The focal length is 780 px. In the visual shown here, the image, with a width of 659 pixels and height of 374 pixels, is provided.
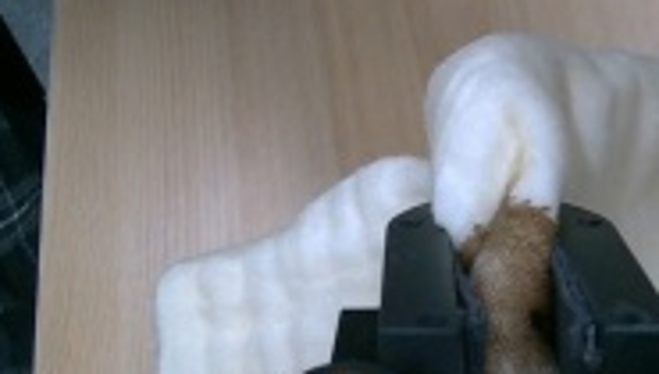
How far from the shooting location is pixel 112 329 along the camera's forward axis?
20.3 cm

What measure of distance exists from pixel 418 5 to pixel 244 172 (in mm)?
72

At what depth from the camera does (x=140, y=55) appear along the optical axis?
0.812ft

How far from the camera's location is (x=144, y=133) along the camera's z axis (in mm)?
232

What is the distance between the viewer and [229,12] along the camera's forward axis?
0.247 metres

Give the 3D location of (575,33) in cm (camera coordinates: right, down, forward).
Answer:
(6.9, -4.3, 21.2)

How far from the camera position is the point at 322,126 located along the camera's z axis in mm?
217

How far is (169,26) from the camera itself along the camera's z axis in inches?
9.86

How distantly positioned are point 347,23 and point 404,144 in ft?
0.157

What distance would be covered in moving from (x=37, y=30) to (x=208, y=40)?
1.065 meters

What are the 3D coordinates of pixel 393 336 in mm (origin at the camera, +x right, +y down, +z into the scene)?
(6, 14, 72)

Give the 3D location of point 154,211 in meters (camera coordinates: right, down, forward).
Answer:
(-0.046, 0.007, 0.217)

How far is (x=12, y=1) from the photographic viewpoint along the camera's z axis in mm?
1260

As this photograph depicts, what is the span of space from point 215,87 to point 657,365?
18.4 cm

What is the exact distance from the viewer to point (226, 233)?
0.208 metres

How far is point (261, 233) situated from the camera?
0.206 metres
